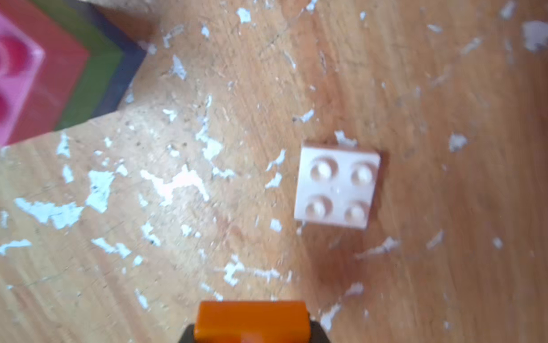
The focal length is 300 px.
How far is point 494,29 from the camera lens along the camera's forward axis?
11.8 cm

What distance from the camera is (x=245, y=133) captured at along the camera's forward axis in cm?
13.6

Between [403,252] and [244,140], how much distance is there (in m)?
0.091

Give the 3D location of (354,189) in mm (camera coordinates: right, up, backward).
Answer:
(33, -7, -130)

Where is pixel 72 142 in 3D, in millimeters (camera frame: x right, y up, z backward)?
(-101, 14, -142)

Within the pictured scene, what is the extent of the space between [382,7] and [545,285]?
141 mm

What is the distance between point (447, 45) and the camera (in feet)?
0.397

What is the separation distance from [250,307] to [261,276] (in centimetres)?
7.4

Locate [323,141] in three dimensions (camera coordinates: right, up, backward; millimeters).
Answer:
(21, 13, -135)

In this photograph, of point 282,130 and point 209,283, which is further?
point 209,283

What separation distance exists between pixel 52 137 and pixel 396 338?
0.203 metres

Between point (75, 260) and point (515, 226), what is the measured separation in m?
0.224

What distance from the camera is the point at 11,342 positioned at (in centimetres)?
18.9

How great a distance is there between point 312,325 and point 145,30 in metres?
0.124

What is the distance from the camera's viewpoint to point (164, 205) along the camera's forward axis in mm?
149

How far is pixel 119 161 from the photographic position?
14.4 cm

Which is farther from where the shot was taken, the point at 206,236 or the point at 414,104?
the point at 206,236

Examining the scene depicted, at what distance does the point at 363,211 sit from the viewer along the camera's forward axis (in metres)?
0.131

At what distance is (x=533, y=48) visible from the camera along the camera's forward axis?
120mm

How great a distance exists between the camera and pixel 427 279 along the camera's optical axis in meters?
0.154

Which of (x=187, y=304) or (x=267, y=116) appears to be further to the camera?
(x=187, y=304)
